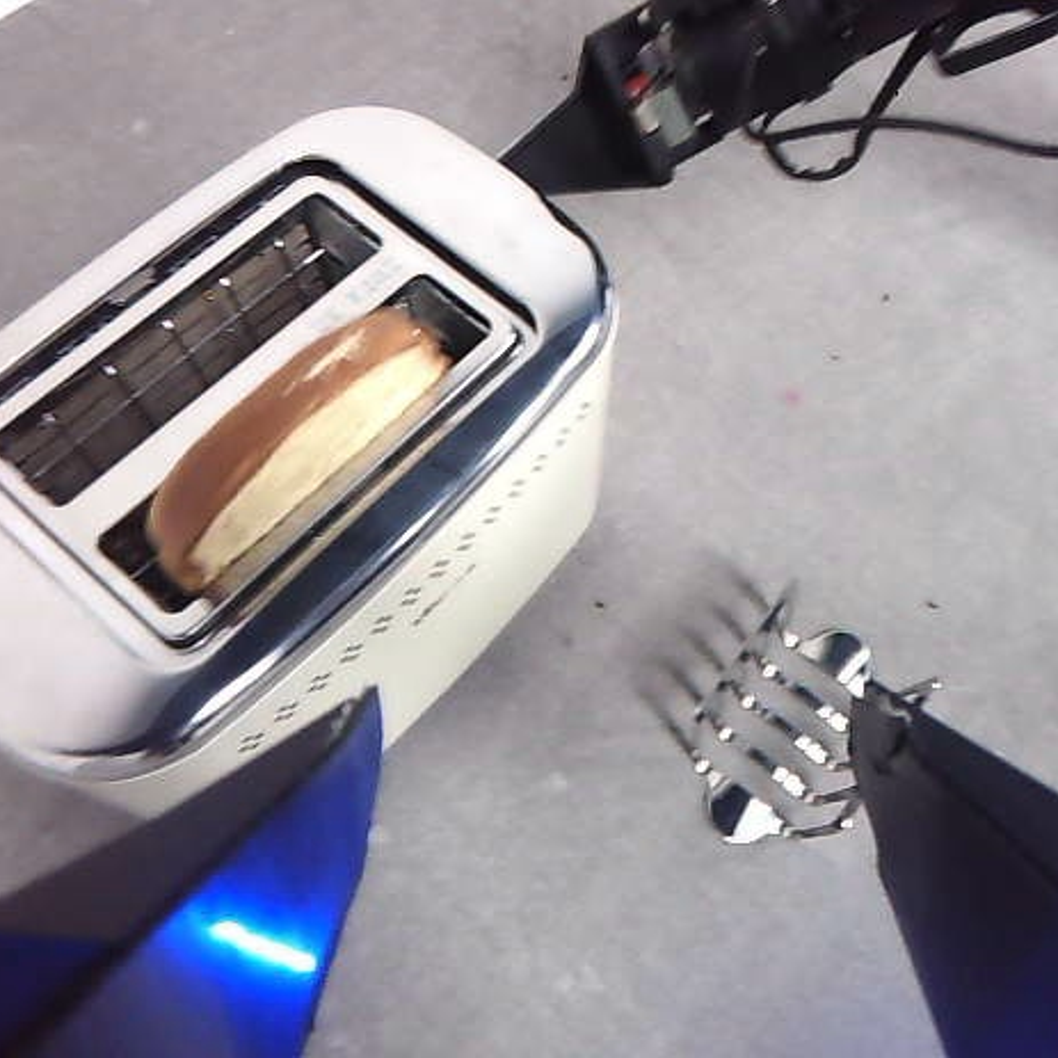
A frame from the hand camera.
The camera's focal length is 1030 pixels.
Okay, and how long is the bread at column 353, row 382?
Maybe 9.9 cm.

